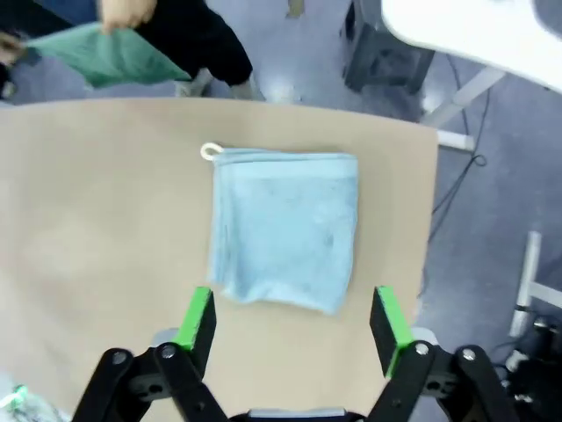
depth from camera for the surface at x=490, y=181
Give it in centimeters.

118.2 centimeters.

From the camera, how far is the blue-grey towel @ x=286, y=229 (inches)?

14.5 inches.

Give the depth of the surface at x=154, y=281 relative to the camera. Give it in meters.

0.414 meters.

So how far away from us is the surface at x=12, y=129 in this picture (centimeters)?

44.6 centimeters.

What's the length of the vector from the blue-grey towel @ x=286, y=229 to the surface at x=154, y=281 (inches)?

8.0 inches.

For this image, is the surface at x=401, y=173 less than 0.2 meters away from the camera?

No.

